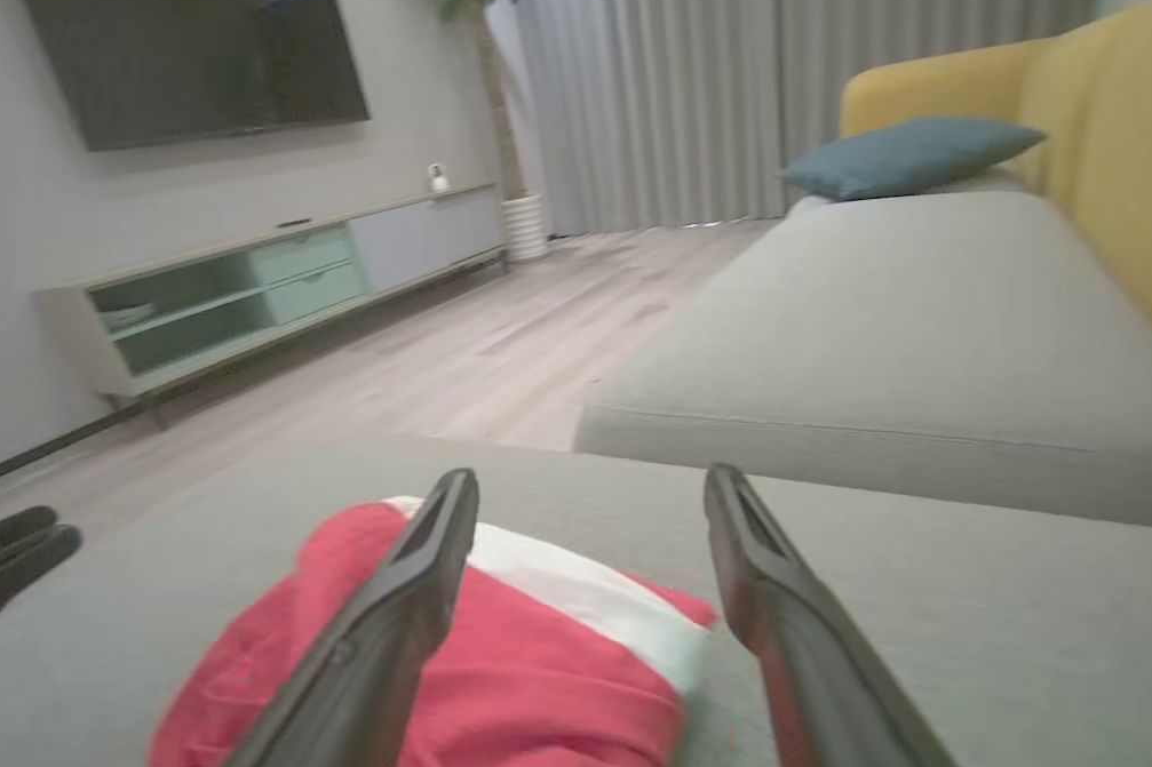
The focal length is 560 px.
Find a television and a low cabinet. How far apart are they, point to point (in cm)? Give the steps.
Television: at (193, 56), depth ≈ 199.5 cm
Low cabinet: at (286, 292), depth ≈ 214.7 cm
Gap in the image plane ≈ 88.9 cm
Depth gap = 214.7 - 199.5 = 15.2 cm
Distance = sqrt(gap in the image plane^2 + depth gap^2) = sqrt(88.9^2 + 15.2^2) = 90.2 cm
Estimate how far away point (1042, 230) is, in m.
0.841
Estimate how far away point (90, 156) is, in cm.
182.4
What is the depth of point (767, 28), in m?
2.990
